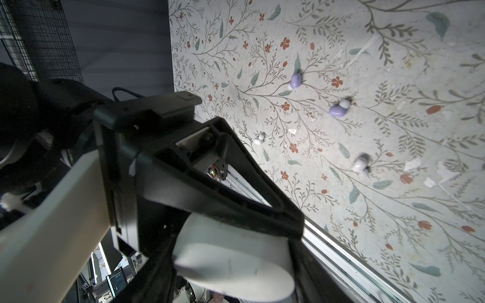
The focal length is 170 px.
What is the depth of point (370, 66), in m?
0.209
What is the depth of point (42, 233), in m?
0.061
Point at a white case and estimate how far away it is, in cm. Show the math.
Location: (231, 252)
Opposite edges: (175, 244), (293, 276)
Size in the image = sqrt((293 - 175)**2 + (276 - 244)**2) = 122 px
Real size ~ 5.4 cm
Depth = focal length * real size / size in the image = 170 * 5.4 / 122 = 7.5 cm
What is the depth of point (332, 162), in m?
0.274
